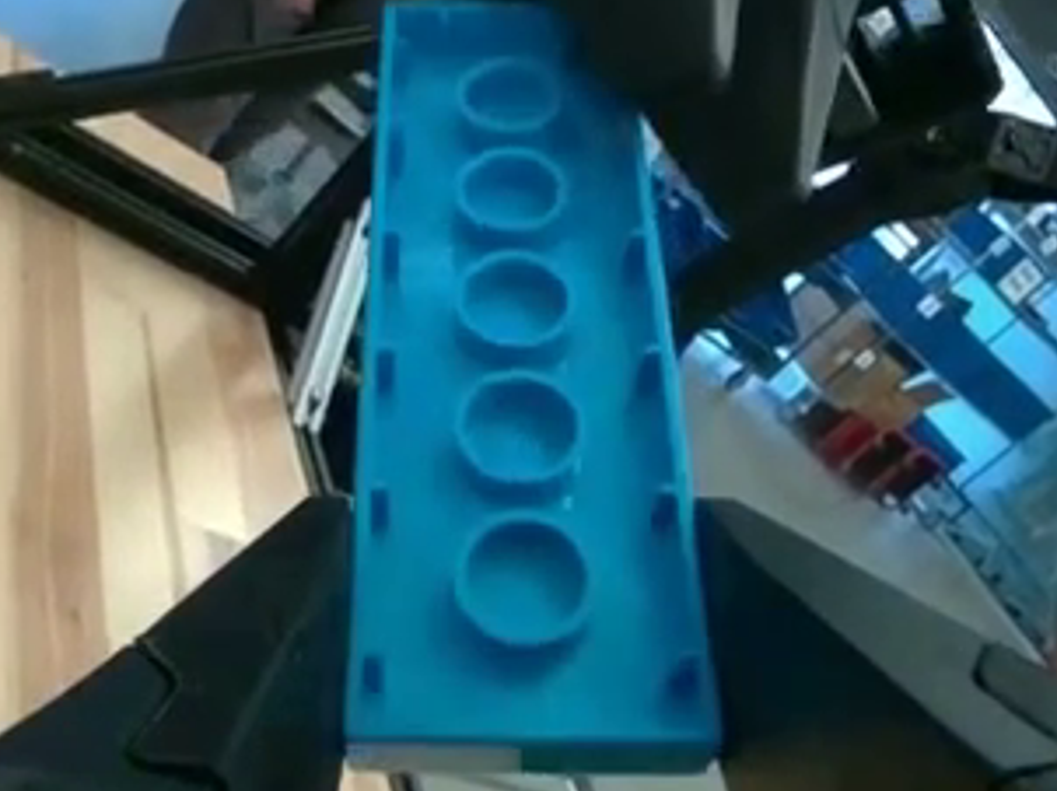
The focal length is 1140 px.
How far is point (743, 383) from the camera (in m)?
4.93
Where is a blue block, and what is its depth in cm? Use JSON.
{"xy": [533, 663], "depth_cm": 10.3}
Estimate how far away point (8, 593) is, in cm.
43.0
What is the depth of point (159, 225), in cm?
70.8
